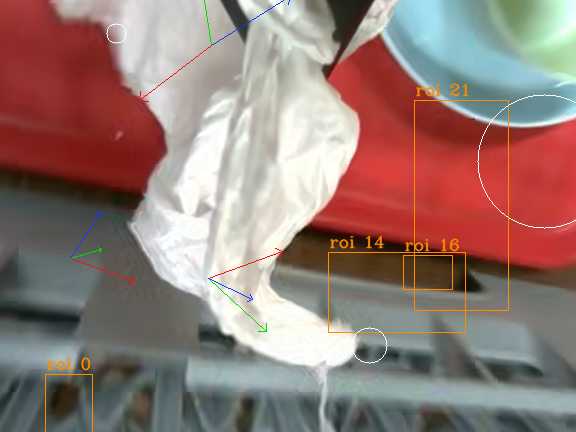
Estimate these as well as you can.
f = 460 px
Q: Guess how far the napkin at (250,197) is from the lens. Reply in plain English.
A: In this image, the depth of the napkin at (250,197) is roughly 3.4 in.
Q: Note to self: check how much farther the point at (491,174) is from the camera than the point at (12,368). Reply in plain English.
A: The front-to-back separation from the point at (12,368) back to the point at (491,174) is 4.8 in.
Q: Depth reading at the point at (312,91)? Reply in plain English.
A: The point at (312,91) has a depth from the camera of 3.2 in.
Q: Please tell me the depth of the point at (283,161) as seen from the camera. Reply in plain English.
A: Seen from the camera, the point at (283,161) lies at a depth of 3.3 in.
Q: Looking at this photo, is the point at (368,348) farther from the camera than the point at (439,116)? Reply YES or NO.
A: NO
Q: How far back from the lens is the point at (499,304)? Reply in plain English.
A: Measured from the camera, the point at (499,304) is 8.8 in away.
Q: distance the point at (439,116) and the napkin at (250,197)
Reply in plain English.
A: The point at (439,116) and the napkin at (250,197) are 6.6 in apart.
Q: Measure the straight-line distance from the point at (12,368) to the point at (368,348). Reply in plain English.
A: Measured point to point, the point at (12,368) and the point at (368,348) are 4.8 in apart.
